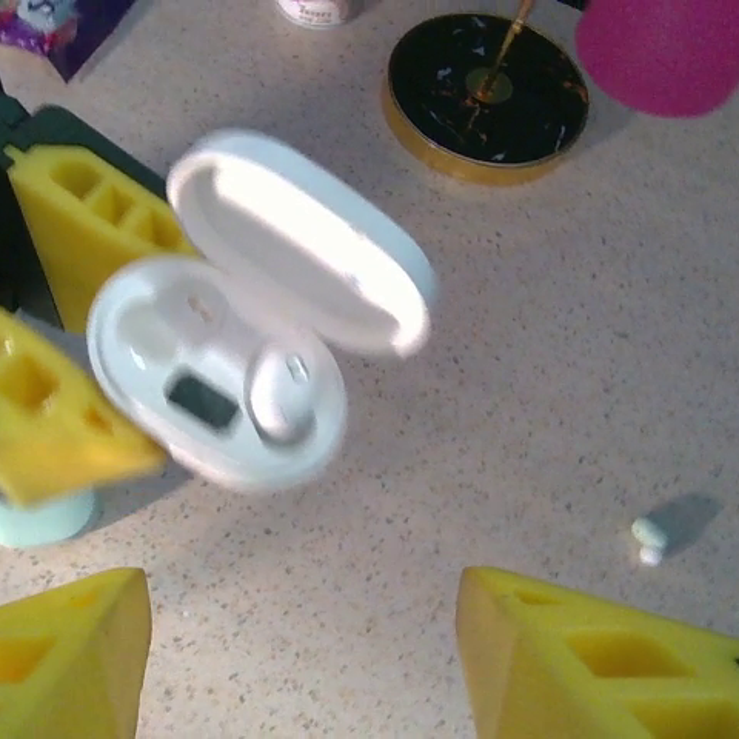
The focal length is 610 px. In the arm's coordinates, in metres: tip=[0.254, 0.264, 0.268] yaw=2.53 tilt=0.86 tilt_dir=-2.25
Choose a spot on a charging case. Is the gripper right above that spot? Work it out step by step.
Charging case: pixel (193, 393)
Where the gripper would land: (267, 619)
Error right in the picture ≈ -0.020 m
Error up in the picture ≈ 0.039 m
Picture right, in the arm's axes = (cos(yaw), sin(yaw)) = (cos(2.53), sin(2.53)) = (-0.819, 0.574)
Picture up, in the arm's axes = (-sin(yaw), cos(yaw)) = (-0.574, -0.819)
Move = error right × picture right + error up × picture up = -0.020 × (-0.819, 0.574) + 0.039 × (-0.574, -0.819) = (-0.006, -0.043) m
Goal = tip + move = (0.254, 0.264) + (-0.006, -0.043) = (0.248, 0.221) m
Length of the move = √((-0.006)² + (-0.043)²) = 0.043 m
Lined up (within 0.02 m)? 0.043 ≥ 0.02, so no
